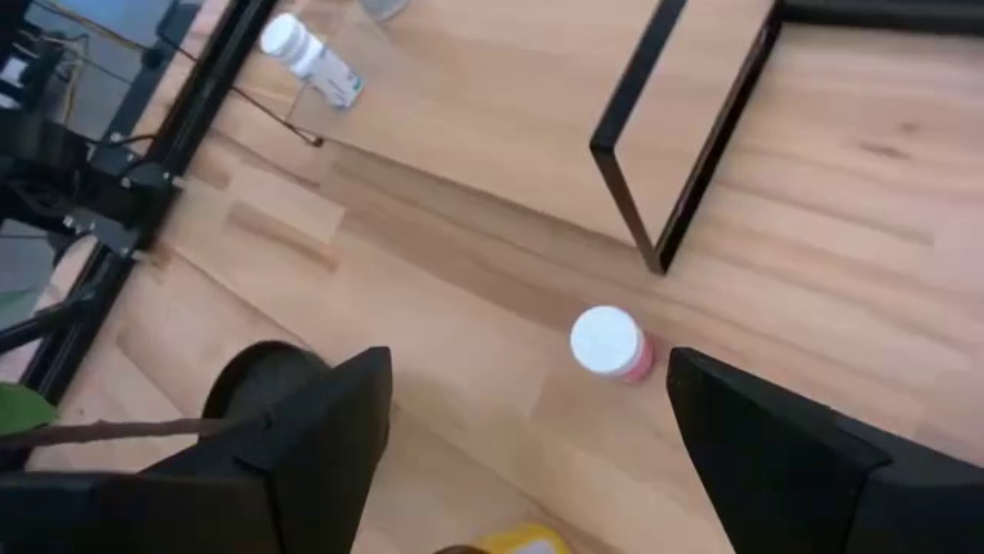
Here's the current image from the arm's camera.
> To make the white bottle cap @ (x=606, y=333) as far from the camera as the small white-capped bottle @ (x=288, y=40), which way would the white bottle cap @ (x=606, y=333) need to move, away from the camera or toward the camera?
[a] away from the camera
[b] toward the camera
[a]
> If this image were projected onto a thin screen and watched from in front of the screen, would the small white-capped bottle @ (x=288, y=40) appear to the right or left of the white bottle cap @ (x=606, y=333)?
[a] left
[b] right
[a]
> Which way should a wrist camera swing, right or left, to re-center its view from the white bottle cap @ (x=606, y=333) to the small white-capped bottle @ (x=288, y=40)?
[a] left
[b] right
[a]
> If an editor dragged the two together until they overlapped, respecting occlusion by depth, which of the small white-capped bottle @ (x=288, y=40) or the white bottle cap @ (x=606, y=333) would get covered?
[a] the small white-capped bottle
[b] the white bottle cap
[a]
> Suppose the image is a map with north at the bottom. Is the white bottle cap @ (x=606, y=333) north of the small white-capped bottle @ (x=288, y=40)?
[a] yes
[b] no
[a]
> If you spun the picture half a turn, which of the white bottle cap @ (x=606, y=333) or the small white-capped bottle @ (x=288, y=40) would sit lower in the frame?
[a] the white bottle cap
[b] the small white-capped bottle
[b]
